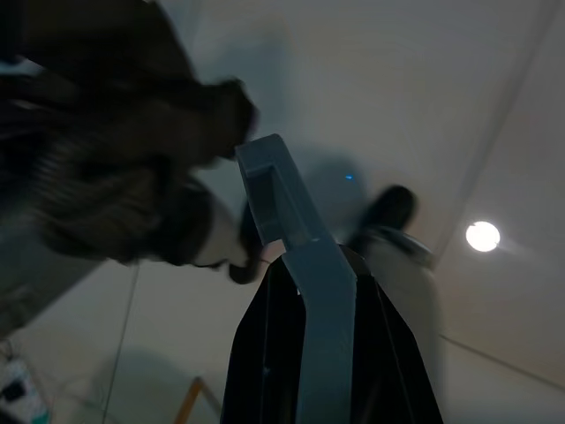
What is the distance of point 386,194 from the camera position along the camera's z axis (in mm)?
604

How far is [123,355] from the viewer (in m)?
0.817

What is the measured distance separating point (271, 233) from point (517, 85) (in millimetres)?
611

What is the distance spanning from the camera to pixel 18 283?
222 mm

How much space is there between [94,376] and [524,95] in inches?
41.52

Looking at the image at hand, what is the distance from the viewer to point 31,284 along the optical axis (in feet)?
0.756

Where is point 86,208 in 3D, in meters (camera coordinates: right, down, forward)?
(-0.080, 0.000, 0.145)

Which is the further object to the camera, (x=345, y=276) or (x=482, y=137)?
(x=482, y=137)

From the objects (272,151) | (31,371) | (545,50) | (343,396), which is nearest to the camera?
(343,396)

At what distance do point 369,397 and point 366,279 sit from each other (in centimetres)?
2.4

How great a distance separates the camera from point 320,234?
0.289ft

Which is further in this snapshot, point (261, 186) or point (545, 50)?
point (545, 50)

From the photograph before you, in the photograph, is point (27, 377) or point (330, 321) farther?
point (27, 377)

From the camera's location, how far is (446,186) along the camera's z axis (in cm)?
59.4

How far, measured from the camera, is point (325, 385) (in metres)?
0.065

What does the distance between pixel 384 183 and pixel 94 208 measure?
530 millimetres

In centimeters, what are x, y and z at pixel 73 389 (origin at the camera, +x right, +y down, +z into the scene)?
(-50.7, 44.0, 86.2)

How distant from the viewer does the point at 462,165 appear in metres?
0.592

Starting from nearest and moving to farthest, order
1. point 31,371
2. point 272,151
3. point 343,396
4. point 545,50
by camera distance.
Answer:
point 343,396 < point 272,151 < point 545,50 < point 31,371

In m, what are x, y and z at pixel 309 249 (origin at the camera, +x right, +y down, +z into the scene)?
(0.006, 0.010, 0.084)

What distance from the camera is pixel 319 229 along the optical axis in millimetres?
90

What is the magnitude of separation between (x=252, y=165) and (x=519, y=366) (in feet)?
2.169
